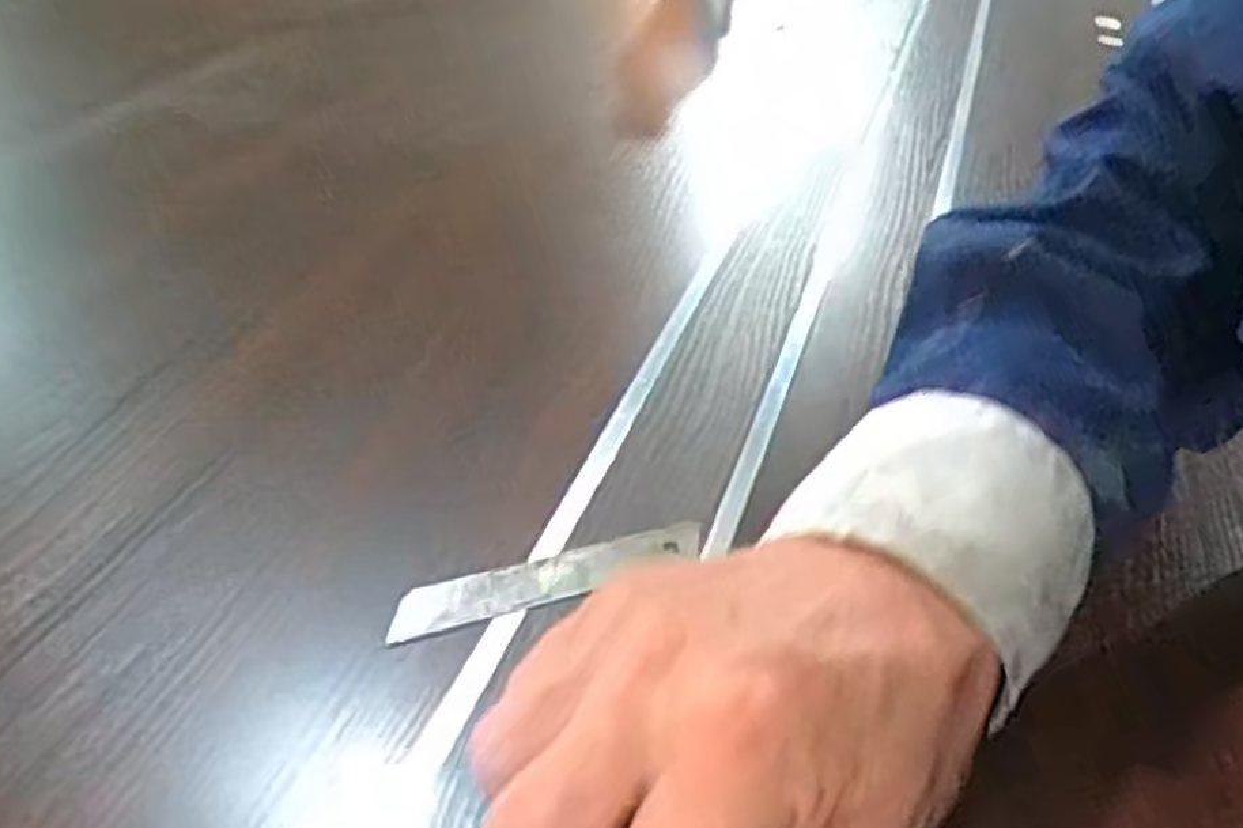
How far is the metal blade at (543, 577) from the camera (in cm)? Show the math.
Opposite edges: (391, 620), (702, 536)
Physical size ~ 9.9 cm
Apparent size = sqrt((702 - 391)**2 + (620 - 536)**2) = 322 px
Focal length ~ 1040 px
Distance = focal length * physical size / apparent size = 1040 * 9.9 / 322 = 32.0 cm
